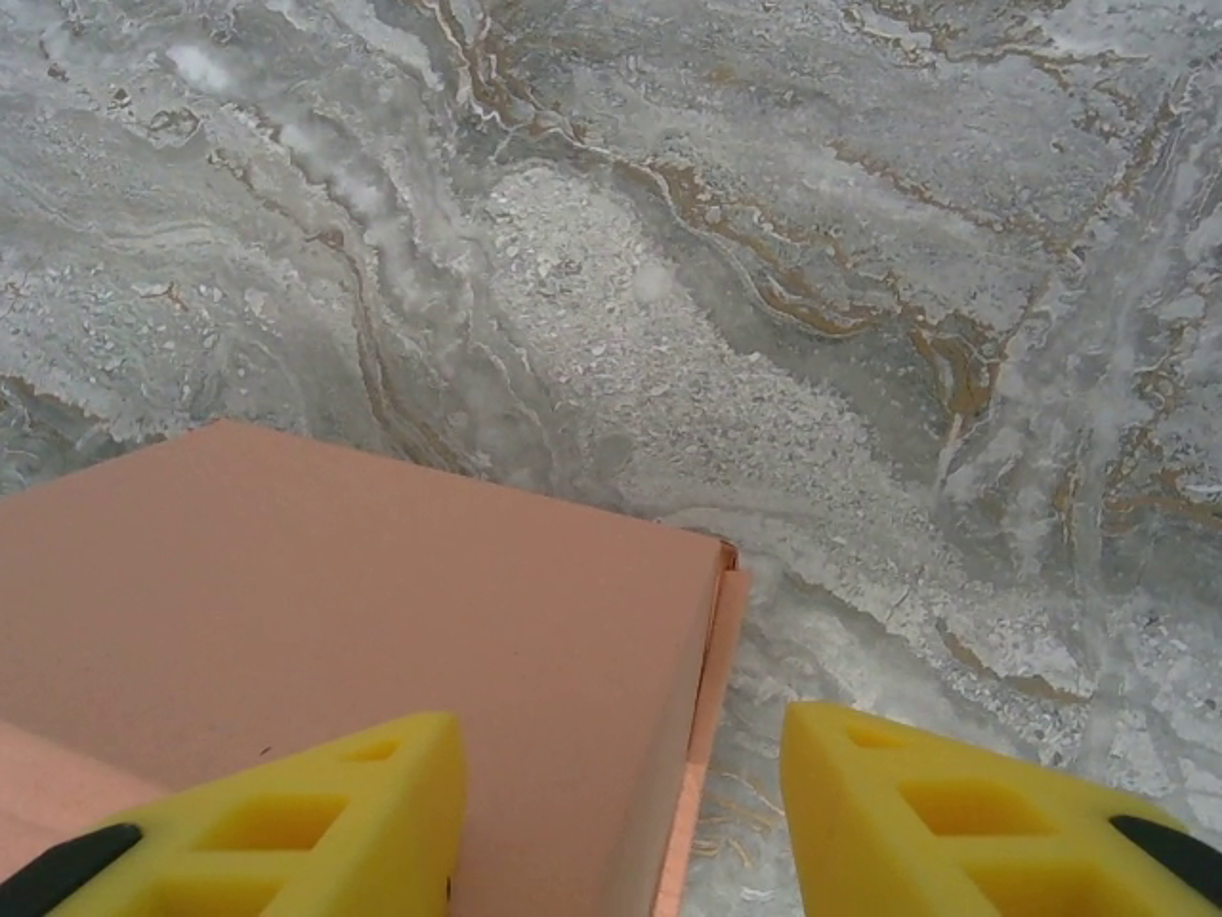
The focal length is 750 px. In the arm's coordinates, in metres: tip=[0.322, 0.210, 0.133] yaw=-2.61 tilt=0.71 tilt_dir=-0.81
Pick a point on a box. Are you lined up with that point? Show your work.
Box: at (231, 597)
Spot straight below the gripper: (649, 724)
Offset right in the picture: about -0.074 m
Offset up in the picture: about 0.022 m
Picture right, in the arm's axes = (cos(yaw), sin(yaw)) = (cos(-2.61), sin(-2.61)) = (-0.862, -0.507)
Picture up, in the arm's axes = (-sin(yaw), cos(yaw)) = (0.507, -0.862)
Move = offset right * picture right + offset up * picture up = -0.074 * (-0.862, -0.507) + 0.022 * (0.507, -0.862) = (0.075, 0.019) m
New position = tip + move = (0.322, 0.210) + (0.075, 0.019) = (0.397, 0.229) m
Distance to move = sqrt(0.075^2 + 0.019^2) = 0.077 m
Lined up (within 0.02 m)? 0.077 >= 0.02, so no
